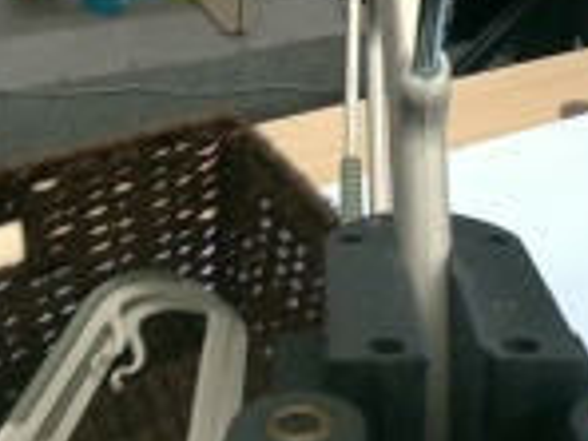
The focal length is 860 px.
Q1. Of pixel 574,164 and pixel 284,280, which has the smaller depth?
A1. pixel 284,280

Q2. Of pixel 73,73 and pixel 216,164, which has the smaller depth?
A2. pixel 216,164

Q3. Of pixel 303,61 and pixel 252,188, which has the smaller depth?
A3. pixel 252,188

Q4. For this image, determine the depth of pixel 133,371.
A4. 0.390 meters

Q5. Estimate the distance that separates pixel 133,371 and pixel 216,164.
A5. 0.101 meters

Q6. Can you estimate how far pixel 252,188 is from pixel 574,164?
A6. 0.285 meters

